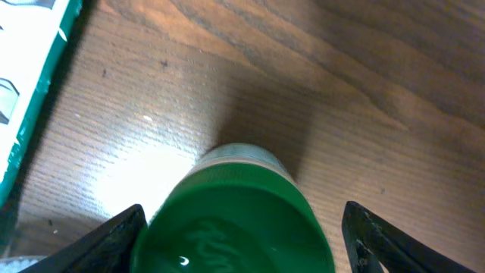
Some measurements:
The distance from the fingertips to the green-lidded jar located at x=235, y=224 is 2.1 cm.
